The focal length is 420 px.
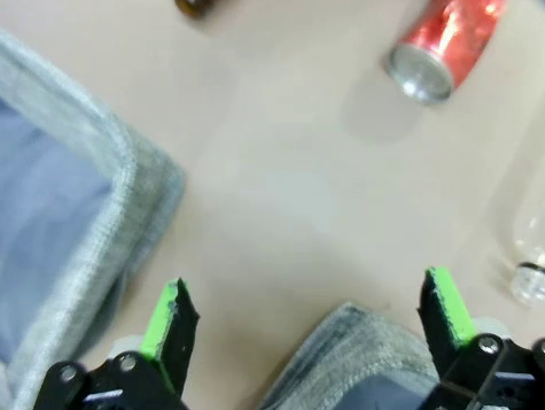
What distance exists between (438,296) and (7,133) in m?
0.290

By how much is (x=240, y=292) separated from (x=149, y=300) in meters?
0.060

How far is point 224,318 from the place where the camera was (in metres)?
0.264

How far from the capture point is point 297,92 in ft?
0.914

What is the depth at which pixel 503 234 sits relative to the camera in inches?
11.16

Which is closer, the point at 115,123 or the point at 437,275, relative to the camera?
the point at 437,275

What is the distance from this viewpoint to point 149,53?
0.273 meters

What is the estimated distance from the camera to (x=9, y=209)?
0.257 metres

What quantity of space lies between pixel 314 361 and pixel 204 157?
149 millimetres

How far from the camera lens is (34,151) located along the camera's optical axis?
0.854ft

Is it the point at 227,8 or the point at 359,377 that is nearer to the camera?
the point at 359,377

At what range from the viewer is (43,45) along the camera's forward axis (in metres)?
0.267

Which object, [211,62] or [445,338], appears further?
[211,62]

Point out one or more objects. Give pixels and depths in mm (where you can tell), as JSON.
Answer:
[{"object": "shiny red dented can", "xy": [449, 23], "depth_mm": 240}, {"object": "grey woven-fabric basket signed CAN", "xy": [368, 343]}]

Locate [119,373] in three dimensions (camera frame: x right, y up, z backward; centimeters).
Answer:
(-3.9, -4.2, -9.5)

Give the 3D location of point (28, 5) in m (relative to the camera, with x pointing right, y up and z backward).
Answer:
(-0.197, 0.155, -0.268)

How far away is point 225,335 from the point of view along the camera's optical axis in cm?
26.4

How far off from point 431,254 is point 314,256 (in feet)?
0.275
